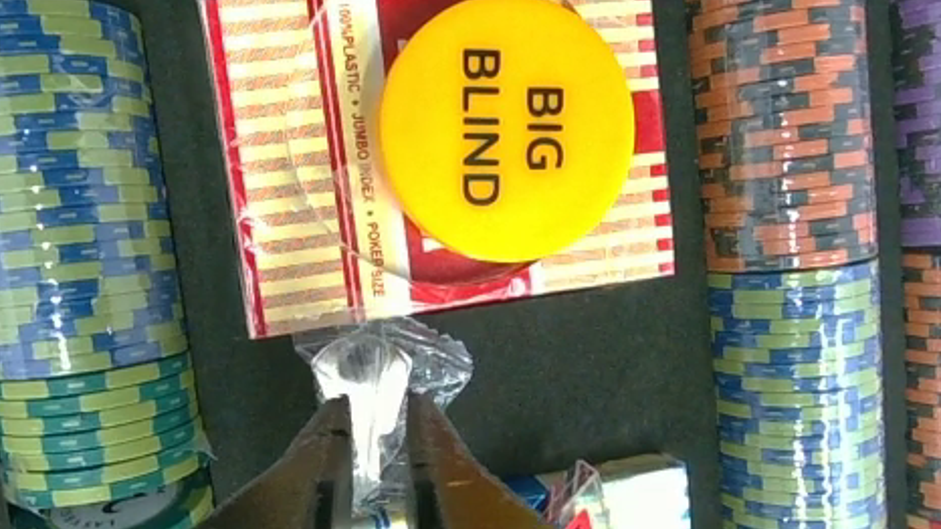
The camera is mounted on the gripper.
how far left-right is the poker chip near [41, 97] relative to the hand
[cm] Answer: left: 5.8cm
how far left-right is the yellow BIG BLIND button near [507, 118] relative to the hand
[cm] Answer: right: 2.4cm
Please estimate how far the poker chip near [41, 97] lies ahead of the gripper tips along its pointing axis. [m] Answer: 0.036m
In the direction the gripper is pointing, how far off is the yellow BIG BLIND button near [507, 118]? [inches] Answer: 1.5in
